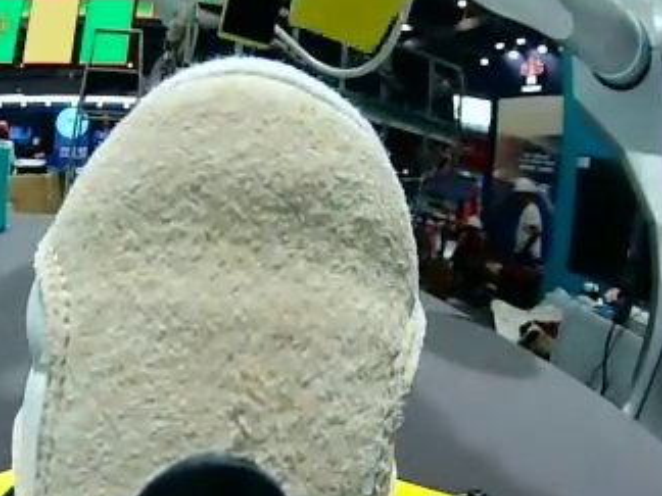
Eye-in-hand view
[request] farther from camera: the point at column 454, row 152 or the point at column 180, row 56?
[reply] I think the point at column 454, row 152.
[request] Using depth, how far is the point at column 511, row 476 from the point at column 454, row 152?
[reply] 3.09 m
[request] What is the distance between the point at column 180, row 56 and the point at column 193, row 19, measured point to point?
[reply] approx 0.26 m
